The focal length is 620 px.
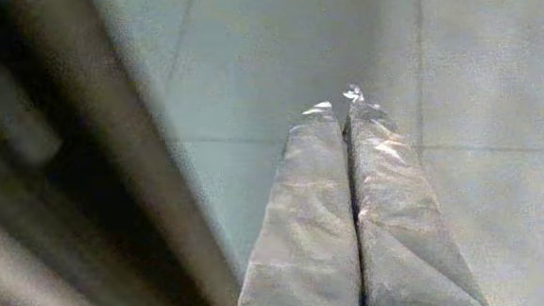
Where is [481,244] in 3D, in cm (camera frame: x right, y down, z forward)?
(40.6, 17.8, 118.0)

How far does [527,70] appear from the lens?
1.354m

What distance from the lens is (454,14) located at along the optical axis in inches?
57.11

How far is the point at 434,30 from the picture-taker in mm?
1437

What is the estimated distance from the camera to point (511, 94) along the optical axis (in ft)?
4.357

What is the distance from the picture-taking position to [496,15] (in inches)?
56.51

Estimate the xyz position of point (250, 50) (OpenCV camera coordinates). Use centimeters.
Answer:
(-5.2, -24.6, 148.0)

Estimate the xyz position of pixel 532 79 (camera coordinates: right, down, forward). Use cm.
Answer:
(57.4, -16.2, 133.9)

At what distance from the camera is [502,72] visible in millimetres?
1360

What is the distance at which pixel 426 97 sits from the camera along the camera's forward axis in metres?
1.354

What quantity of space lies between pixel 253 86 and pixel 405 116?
0.358 meters

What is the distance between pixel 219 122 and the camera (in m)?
1.395

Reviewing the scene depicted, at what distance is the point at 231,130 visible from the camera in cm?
138.0

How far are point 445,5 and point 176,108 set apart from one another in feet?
2.259
